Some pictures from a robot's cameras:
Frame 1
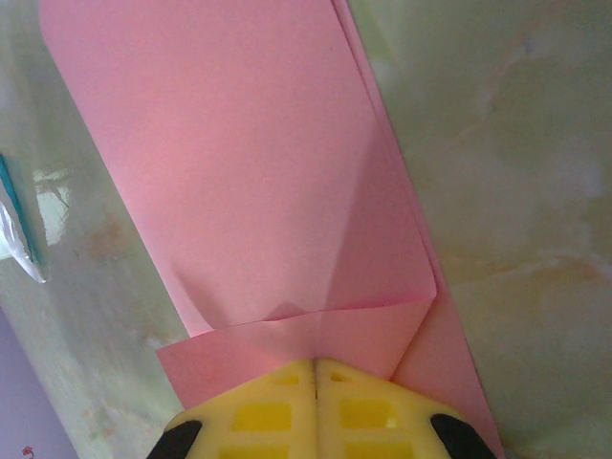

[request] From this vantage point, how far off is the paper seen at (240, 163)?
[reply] Roughly 0.087m.
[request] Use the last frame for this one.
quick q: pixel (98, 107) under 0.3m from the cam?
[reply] yes
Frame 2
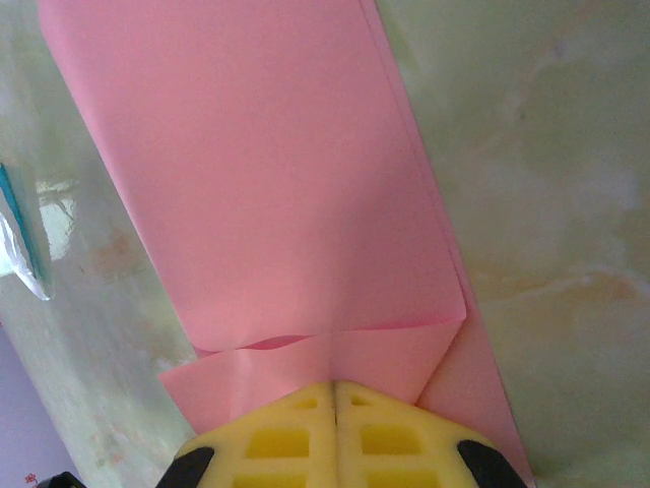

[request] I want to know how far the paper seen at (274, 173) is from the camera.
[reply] I'd say 0.082m.
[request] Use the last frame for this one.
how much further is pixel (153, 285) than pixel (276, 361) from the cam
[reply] 0.039m behind.
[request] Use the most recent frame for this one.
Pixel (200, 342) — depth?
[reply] It's about 0.133m away.
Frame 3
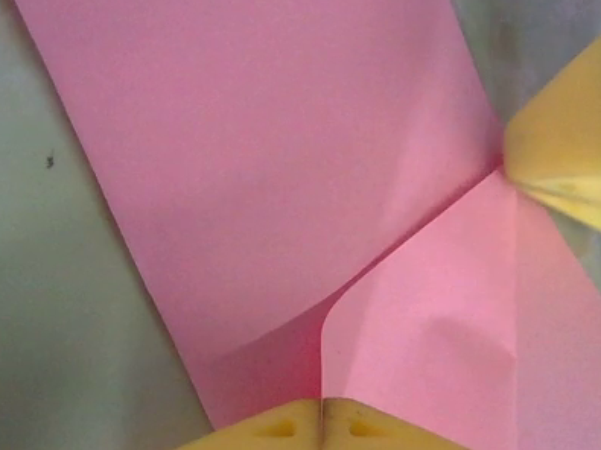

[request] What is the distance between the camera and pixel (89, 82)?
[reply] It's about 0.096m away.
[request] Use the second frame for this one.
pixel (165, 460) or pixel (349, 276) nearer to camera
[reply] The nearer one is pixel (349, 276).
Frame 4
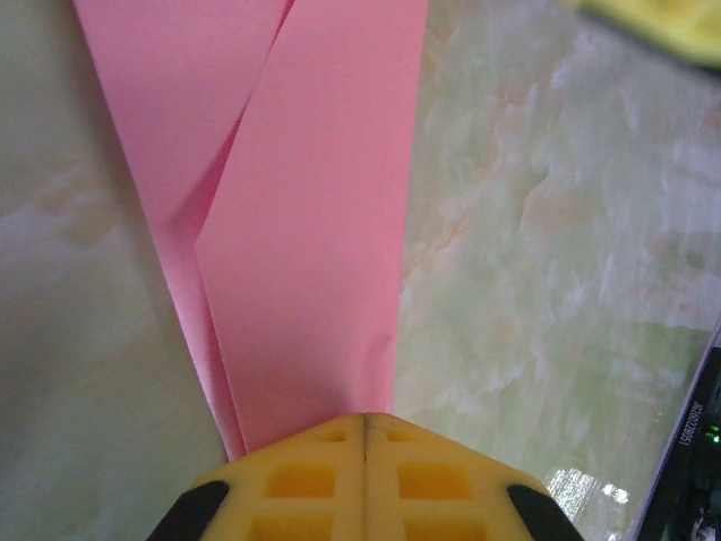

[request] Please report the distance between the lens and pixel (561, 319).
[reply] I'd say 0.164m.
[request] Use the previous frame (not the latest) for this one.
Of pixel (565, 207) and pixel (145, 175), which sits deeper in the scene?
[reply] The farther one is pixel (565, 207).
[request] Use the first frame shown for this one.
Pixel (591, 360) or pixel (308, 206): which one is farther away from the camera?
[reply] Pixel (308, 206) sits farther back.
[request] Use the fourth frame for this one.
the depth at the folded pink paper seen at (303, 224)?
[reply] That's 0.080m.
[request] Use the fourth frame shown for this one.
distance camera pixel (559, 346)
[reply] It's about 0.164m away.
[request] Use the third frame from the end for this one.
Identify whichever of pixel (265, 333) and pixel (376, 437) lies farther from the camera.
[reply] Pixel (265, 333) sits farther back.
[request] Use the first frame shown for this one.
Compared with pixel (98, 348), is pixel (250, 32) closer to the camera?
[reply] yes
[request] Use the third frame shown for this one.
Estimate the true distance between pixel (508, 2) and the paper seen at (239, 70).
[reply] About 0.092m.
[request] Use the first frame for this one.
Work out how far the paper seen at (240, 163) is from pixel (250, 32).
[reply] Just about 0.028m.
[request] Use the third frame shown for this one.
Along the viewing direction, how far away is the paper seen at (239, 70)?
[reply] Somewhere near 0.111m.
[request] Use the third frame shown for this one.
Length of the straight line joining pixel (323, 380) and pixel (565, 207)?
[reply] The distance is about 0.072m.
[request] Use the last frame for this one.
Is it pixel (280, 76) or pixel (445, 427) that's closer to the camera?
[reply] The nearer one is pixel (280, 76).
